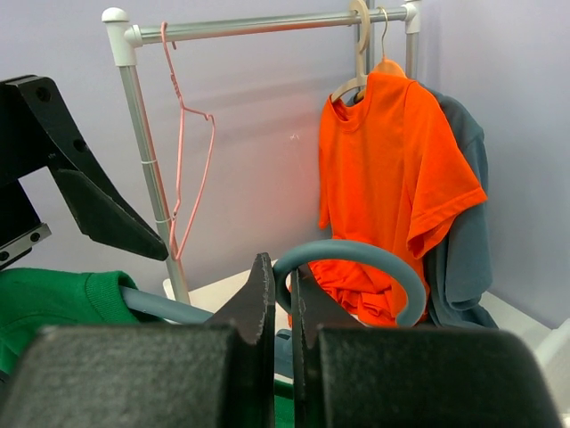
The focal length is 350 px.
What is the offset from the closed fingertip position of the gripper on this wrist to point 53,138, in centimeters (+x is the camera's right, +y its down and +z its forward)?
(-12.8, -6.3, 4.2)

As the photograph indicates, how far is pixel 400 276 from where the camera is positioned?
4.55 inches

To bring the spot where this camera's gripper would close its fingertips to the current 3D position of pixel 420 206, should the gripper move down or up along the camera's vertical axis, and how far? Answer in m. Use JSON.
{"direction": "up", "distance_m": 0.033}

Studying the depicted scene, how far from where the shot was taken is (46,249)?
2.160ft

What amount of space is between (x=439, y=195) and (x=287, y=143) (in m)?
0.446

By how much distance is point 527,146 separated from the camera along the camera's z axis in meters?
0.534

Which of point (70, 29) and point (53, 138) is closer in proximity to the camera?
point (53, 138)

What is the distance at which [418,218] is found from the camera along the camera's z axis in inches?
17.01

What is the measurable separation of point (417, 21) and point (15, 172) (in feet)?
2.067

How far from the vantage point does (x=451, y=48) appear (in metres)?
0.601

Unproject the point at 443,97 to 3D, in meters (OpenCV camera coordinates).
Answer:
(0.200, -0.156, 0.449)

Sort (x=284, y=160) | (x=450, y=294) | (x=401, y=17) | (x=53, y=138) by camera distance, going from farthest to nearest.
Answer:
(x=284, y=160), (x=401, y=17), (x=450, y=294), (x=53, y=138)

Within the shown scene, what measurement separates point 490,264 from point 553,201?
0.175 metres

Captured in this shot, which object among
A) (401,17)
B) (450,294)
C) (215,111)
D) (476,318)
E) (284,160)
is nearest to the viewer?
(450,294)

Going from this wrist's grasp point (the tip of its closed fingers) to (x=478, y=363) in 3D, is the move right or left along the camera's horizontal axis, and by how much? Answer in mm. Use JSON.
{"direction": "right", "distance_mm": 19}

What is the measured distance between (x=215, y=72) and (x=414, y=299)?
2.163ft

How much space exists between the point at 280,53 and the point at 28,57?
437mm

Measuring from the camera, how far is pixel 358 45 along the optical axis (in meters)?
0.561

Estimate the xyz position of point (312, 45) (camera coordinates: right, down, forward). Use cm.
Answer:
(5.0, -36.7, 73.8)

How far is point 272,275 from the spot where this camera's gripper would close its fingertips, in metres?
0.033

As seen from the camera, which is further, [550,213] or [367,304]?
[367,304]

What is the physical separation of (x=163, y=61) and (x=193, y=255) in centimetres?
41.0

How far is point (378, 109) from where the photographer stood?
0.537 metres

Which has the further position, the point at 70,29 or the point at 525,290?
the point at 525,290

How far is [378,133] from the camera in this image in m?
0.551

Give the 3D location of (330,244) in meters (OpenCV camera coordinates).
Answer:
(0.014, 0.009, 0.116)

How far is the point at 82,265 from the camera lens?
0.701 meters
